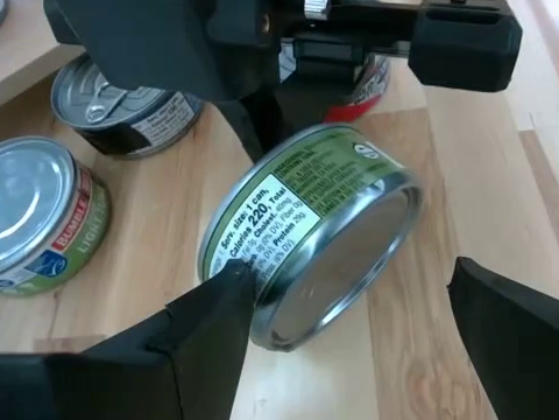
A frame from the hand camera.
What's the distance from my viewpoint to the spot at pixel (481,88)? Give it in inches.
The depth is 4.4 in.
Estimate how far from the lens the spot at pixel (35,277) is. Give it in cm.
20.3 cm.
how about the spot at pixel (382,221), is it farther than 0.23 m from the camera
no
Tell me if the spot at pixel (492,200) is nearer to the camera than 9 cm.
no
